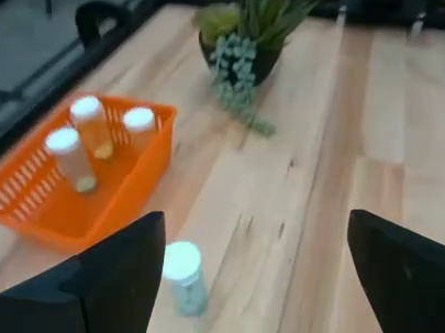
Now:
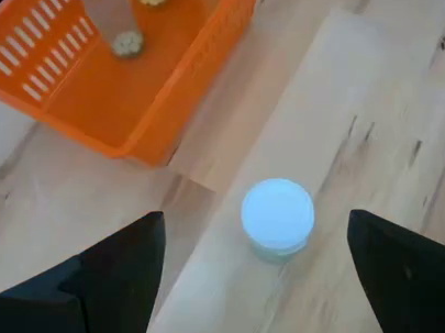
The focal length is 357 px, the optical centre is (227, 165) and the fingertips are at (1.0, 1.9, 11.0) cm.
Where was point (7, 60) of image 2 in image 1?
[1, 200]
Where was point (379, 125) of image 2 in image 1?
[257, 217]
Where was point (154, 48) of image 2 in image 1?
[103, 186]
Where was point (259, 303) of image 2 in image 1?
out of view
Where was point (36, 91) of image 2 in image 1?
[20, 217]
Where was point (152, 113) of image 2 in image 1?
[106, 213]
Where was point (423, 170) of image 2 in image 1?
[287, 241]
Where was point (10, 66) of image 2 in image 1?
[2, 203]
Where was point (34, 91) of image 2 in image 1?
[19, 216]
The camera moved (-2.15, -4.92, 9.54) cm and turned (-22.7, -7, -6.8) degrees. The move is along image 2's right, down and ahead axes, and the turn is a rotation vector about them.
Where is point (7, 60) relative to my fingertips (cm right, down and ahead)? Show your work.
Match in image 1: (1, 200)
Lens distortion: small
Without the rotation = (1, 200) rotated by (22.7, 7, 6.8) degrees = (54, 33)
Disparity in x = 54 - 7 = 47 px
Pixels from centre = 54 - 227 = -173 px
Depth = (focal length · move right - pixels from centre · move ahead) / disparity = (357 · (-2.15) - (-173) · 9.54) / 47 = (-767.55 - (-1650.42)) / 47 = 882.87 / 47 = 18.8 cm
Right of the camera ≈ -11.8 cm
Down from the camera ≈ -5.6 cm
From the fingertips = (right, down, depth) - fingertips = (-11.8, -5.6, 18.8) - (1.0, 1.9, 11.0) = (-12.8, -7.5, 7.8) cm
Between the fingers? no
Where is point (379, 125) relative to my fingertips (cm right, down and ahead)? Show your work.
Match in image 1: (257, 217)
Lens distortion: small
Without the rotation = (257, 217) rotated by (22.7, 7, 6.8) degrees = (305, 79)
Disparity in x = 305 - 379 = -74 px
Pixels from centre = 305 - 227 = 78 px
Depth = (focal length · move right - pixels from centre · move ahead) / disparity = (357 · (-2.15) - 78 · 9.54) / (-74) = (-767.55 - 744.12) / (-74) = -1511.67 / (-74) = 20.4 cm
Right of the camera = (x - centre x) · depth / focal length = (379 - 227) · 20.4 / 357 = 8.7 cm
Down from the camera = (y - centre y) · depth / focal length = (125 - 165) · 20.4 / 357 = -2.3 cm
From the fingertips = (right, down, depth) - fingertips = (8.7, -2.3, 20.4) - (1.0, 1.9, 11.0) = (7.7, -4.2, 9.4) cm
Between the fingers? no
